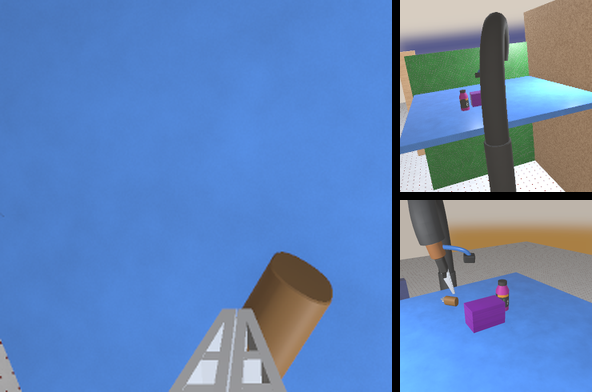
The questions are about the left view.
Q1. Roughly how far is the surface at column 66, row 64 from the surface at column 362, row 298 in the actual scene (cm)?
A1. 17.8

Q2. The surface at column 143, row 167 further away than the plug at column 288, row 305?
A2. yes

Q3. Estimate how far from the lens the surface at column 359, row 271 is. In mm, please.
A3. 159

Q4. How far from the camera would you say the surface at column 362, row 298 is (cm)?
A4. 16.0

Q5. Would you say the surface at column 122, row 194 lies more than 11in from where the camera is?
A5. no

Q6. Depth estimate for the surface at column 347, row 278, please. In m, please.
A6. 0.161

